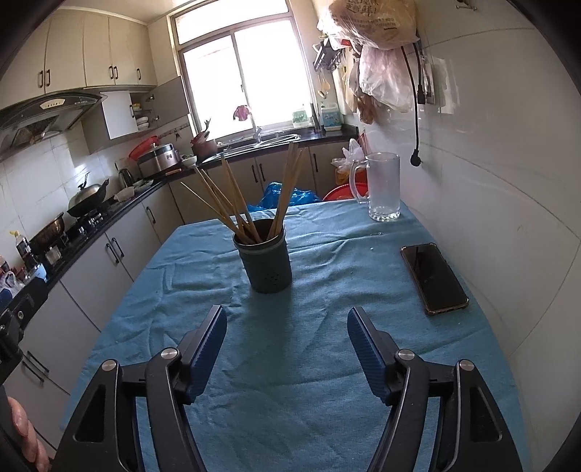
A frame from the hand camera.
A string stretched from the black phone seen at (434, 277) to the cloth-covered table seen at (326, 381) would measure 23.8 centimetres.
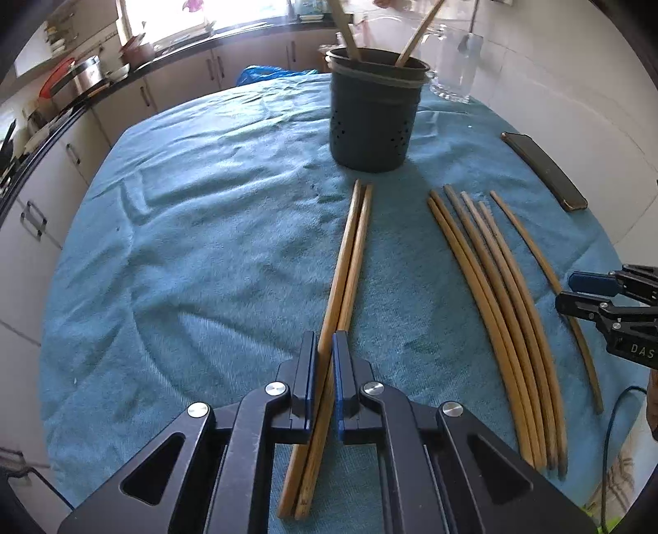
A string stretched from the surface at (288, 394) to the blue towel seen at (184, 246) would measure 14.8 centimetres.
